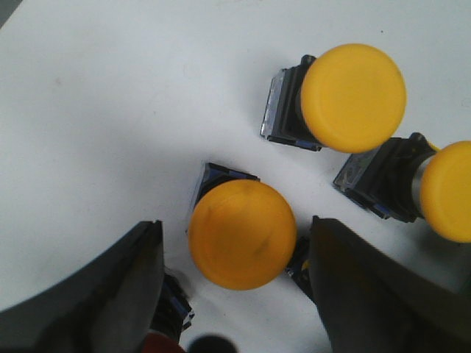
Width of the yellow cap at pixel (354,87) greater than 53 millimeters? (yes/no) no
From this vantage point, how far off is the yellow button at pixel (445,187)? 13.4 centimeters
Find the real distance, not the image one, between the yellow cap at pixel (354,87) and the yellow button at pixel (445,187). 5.1 centimeters
